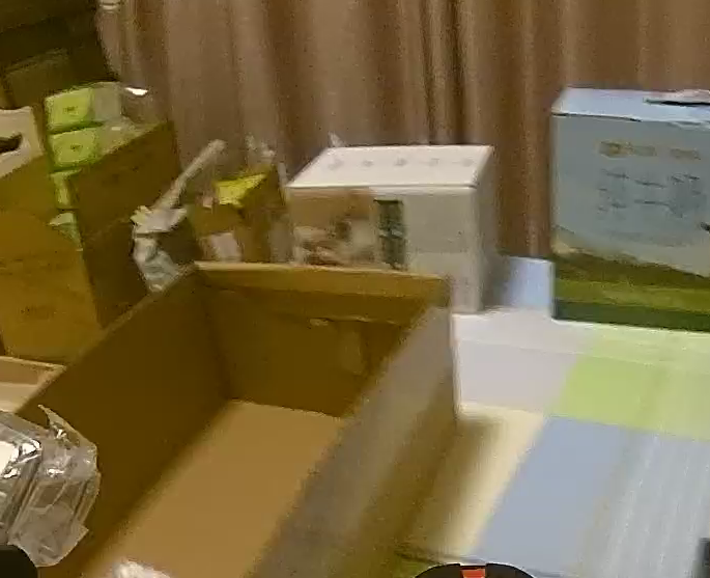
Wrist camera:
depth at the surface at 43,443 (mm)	193
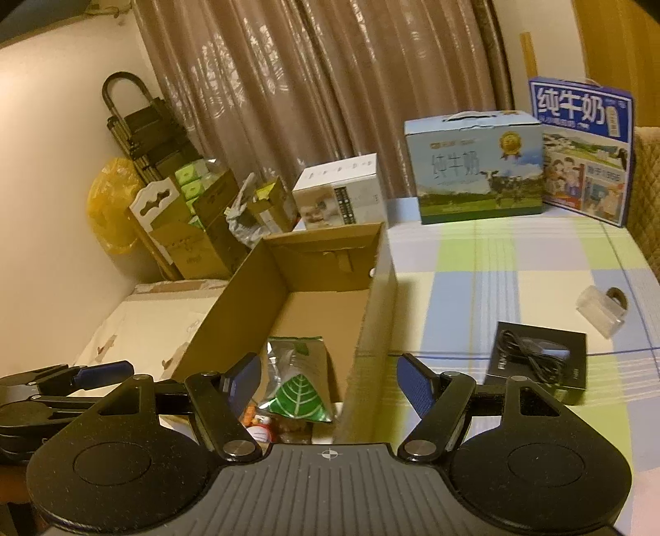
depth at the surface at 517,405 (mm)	66
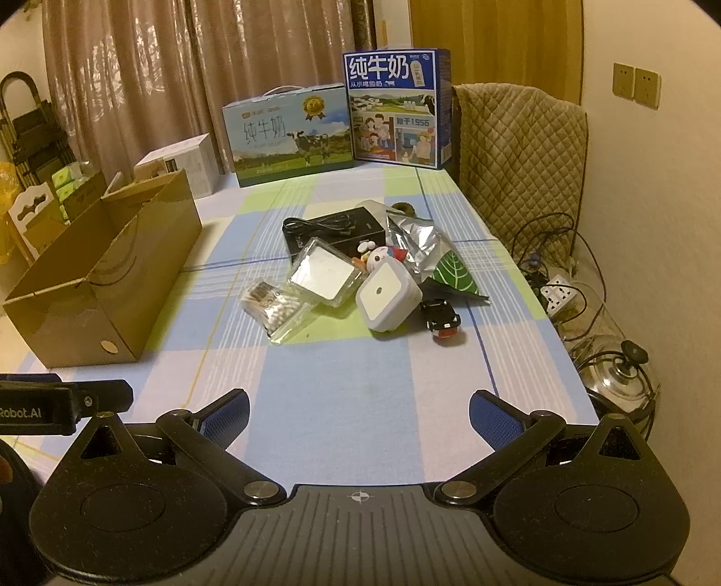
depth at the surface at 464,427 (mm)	265
